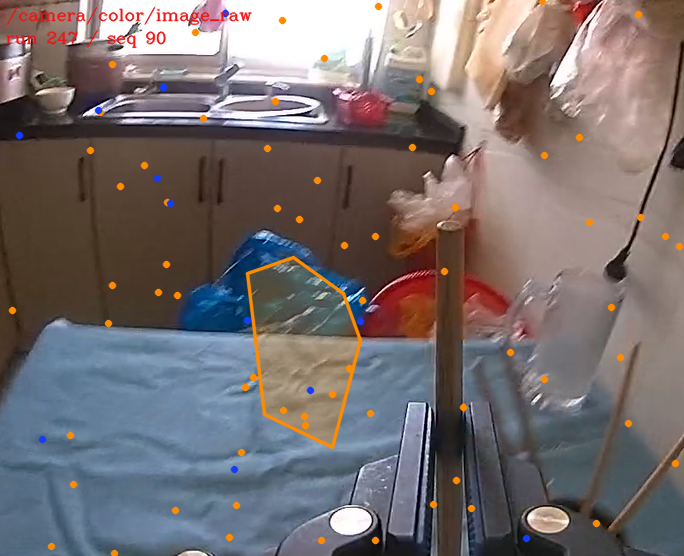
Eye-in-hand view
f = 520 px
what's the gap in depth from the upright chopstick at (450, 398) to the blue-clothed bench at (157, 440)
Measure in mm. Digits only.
344
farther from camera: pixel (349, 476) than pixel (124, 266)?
no
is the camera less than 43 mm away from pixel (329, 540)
no
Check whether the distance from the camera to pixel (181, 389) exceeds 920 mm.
no
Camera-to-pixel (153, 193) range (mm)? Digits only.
1408
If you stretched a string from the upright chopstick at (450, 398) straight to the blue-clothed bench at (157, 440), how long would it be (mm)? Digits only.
419
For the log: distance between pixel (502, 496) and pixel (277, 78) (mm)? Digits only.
1919
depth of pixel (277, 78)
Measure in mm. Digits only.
1818
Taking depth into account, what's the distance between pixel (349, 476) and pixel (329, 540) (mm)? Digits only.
394
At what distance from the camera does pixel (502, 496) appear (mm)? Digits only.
82
